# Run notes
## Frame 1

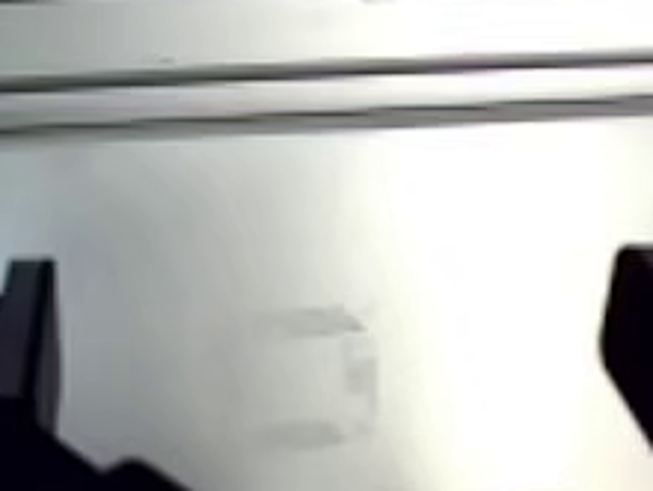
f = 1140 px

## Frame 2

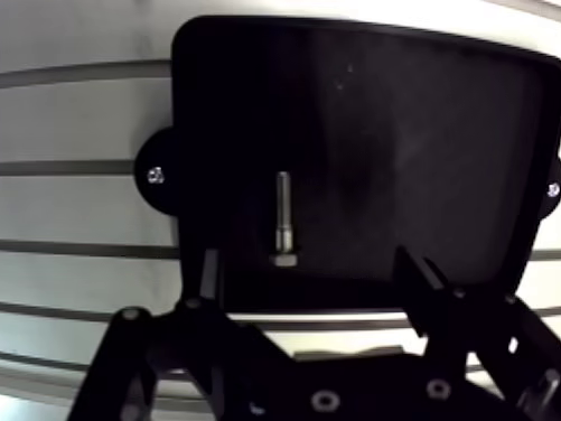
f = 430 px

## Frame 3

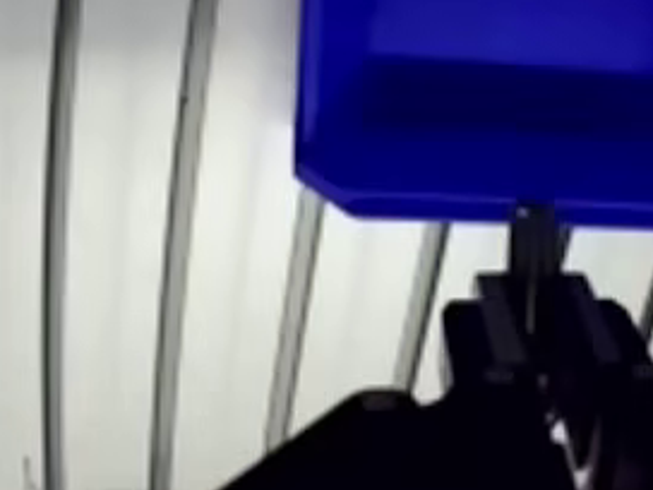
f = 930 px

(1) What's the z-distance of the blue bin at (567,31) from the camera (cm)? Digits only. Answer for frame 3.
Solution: 32.5
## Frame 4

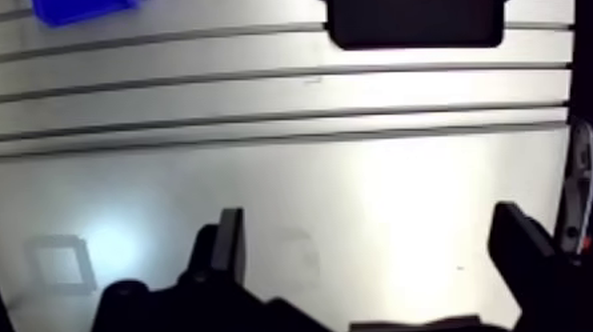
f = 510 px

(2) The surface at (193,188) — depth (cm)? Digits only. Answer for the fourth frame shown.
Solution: 59.4
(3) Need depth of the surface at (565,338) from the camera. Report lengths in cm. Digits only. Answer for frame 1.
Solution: 68.7
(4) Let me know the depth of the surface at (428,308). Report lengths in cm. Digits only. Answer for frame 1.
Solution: 66.1
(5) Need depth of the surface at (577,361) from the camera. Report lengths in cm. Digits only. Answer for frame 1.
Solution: 70.5
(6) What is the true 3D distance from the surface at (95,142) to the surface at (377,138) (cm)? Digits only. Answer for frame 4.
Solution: 33.4
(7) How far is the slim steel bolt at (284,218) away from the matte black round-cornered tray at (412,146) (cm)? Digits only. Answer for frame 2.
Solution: 7.4
